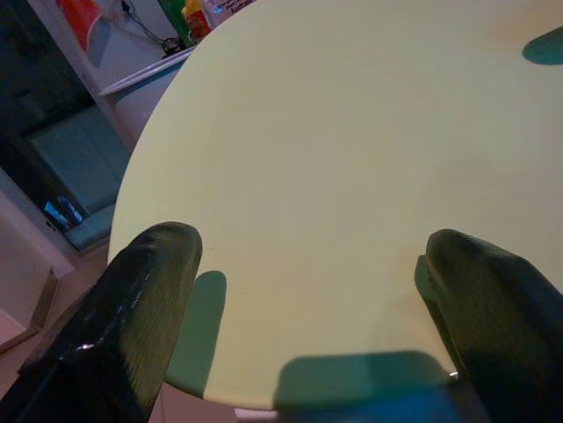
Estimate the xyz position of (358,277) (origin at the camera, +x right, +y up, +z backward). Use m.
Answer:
(0.023, -0.020, -0.112)

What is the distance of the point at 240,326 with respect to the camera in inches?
4.30

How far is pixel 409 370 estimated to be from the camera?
3.49 inches

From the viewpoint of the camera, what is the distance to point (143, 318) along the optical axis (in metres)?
0.067

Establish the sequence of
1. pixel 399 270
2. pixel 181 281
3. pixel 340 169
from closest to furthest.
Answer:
1. pixel 181 281
2. pixel 399 270
3. pixel 340 169

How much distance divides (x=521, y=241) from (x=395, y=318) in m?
0.043

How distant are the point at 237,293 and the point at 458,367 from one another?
67 millimetres

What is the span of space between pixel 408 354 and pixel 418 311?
13 millimetres

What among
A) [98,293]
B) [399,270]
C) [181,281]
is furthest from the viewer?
[399,270]

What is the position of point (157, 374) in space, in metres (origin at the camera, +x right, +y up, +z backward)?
(-0.027, -0.035, -0.077)

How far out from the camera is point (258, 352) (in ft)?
0.335

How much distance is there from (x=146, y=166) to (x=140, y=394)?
135 mm

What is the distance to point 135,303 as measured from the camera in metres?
0.065

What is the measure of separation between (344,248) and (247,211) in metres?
0.045

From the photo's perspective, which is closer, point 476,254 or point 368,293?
point 476,254

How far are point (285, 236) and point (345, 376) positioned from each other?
0.054 m

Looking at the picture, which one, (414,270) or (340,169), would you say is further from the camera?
(340,169)

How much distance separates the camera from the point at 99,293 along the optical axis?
6.7 cm

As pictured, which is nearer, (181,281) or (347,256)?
(181,281)

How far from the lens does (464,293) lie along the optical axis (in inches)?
3.33

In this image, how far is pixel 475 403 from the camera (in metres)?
0.080

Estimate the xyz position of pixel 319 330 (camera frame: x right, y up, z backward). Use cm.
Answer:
(1.0, -3.4, -10.4)

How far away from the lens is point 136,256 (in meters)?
0.076
